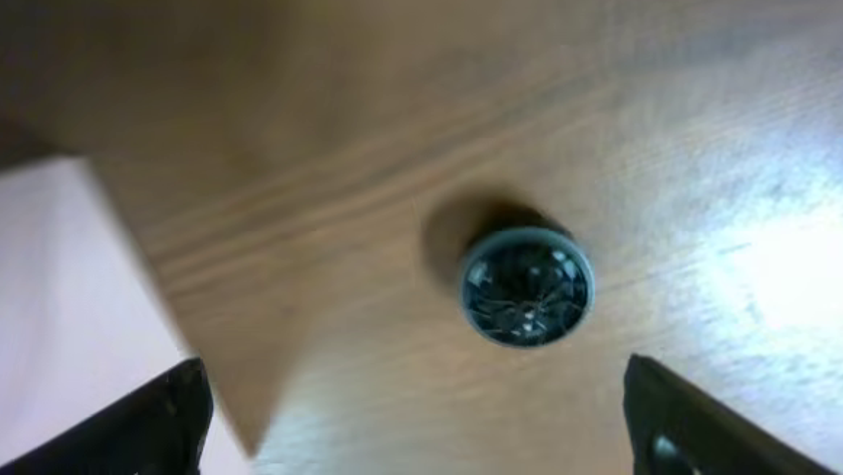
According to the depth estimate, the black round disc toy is 17.6 centimeters from the camera.
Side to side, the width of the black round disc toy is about 5.0 centimeters.
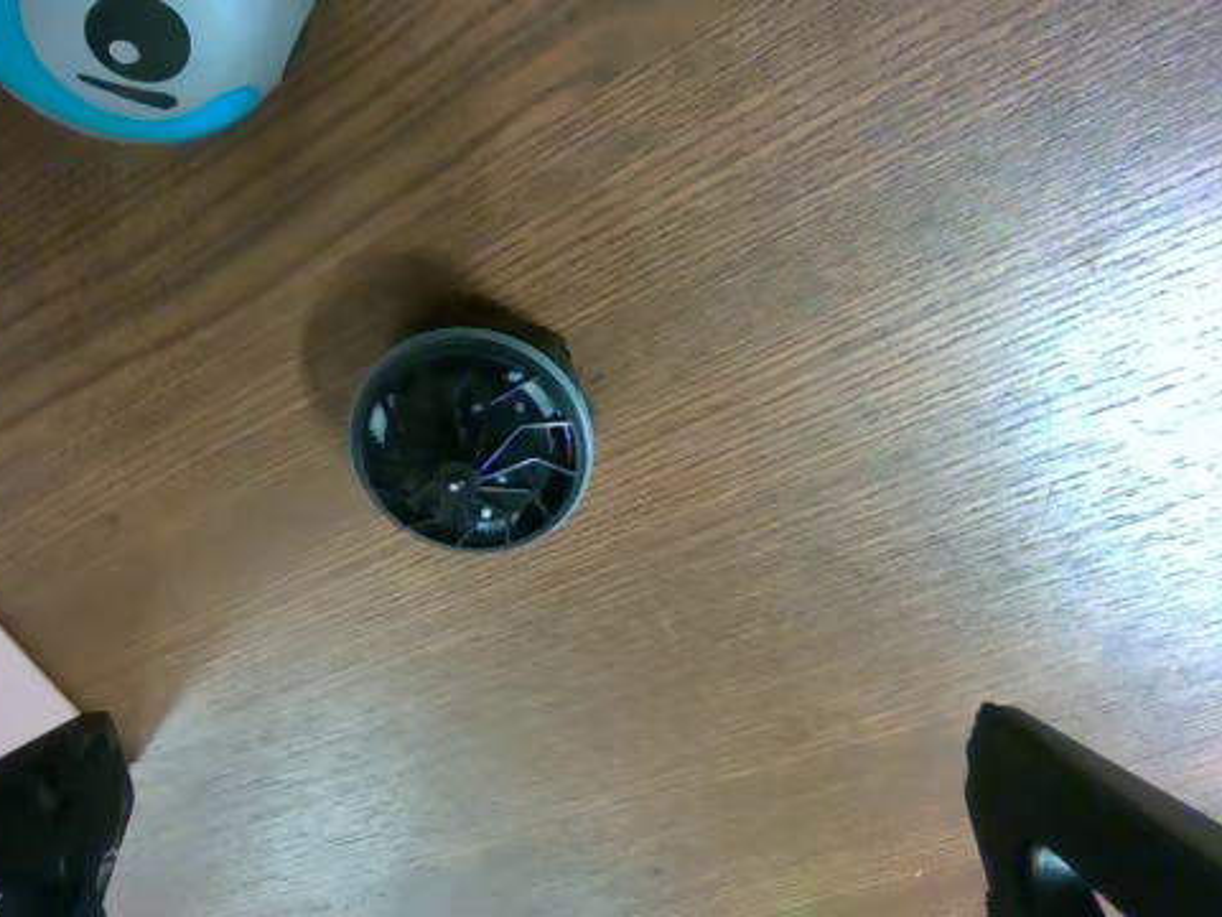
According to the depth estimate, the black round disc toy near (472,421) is 17.0 centimeters from the camera.
